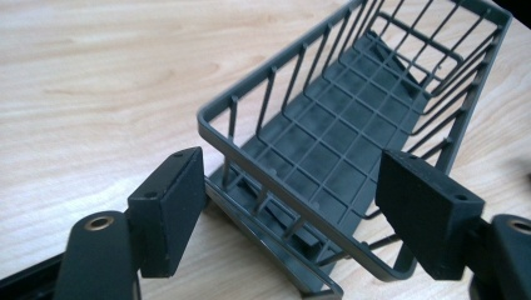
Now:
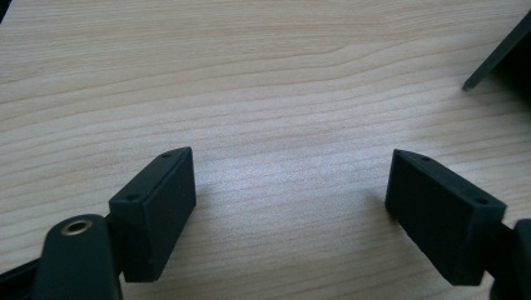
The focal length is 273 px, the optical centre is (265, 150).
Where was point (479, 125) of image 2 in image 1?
[210, 236]
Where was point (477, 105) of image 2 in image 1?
[212, 218]
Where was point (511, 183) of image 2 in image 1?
[222, 280]
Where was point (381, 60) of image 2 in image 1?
hidden
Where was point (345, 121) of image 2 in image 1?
hidden
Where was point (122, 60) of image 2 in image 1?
out of view
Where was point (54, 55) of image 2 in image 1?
out of view
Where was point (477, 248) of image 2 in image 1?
on the gripper
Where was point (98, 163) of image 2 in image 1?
out of view
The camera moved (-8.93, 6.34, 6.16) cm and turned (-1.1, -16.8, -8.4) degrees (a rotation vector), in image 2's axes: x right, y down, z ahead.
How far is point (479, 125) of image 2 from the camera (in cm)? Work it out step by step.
Match in image 1: (210, 236)
Lens distortion: small
Corrected for the turn = (210, 236) rotated by (1.1, 16.8, 8.4) degrees = (279, 226)
Parallax in x = 279 - 479 = -200 px
Pixels from centre = 279 - 265 = 14 px
Depth = (focal length * move right - pixels from centre * move ahead) / parallax = (273 * (-8.93) - 14 * 6.16) / (-200) = (-2437.89 - 86.24) / (-200) = -2524.13 / (-200) = 12.6 cm
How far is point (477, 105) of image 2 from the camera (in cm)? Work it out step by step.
Match in image 1: (212, 218)
Lens distortion: small
Corrected for the turn = (212, 218) rotated by (1.1, 16.8, 8.4) degrees = (284, 209)
Parallax in x = 284 - 477 = -193 px
Pixels from centre = 284 - 265 = 19 px
Depth = (focal length * move right - pixels from centre * move ahead) / parallax = (273 * (-8.93) - 19 * 6.16) / (-193) = (-2437.89 - 117.04) / (-193) = -2554.93 / (-193) = 13.2 cm
